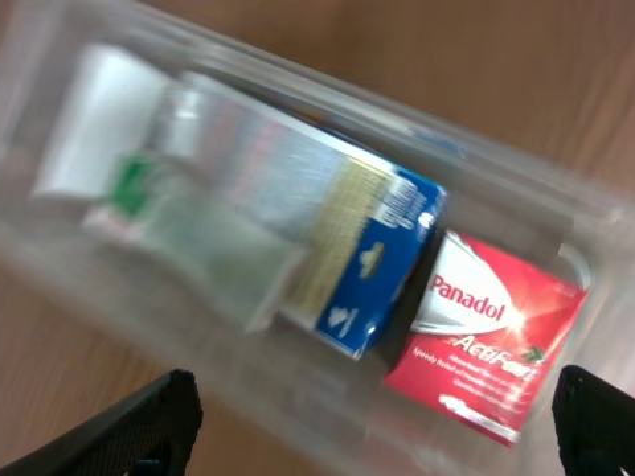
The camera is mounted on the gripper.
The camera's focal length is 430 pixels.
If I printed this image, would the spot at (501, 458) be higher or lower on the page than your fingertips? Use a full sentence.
In the image, the spot at (501, 458) appears lower than the fingertips.
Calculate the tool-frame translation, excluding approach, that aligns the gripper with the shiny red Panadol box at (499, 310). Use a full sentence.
The in-plane displacement from the gripper axis to the shiny red Panadol box at (499, 310) amounts to 65mm to the right and 49mm down.
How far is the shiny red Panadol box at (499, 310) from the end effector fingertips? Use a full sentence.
The shiny red Panadol box at (499, 310) is located 127mm from the end effector's fingertips.
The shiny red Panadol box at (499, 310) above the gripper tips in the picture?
Yes.
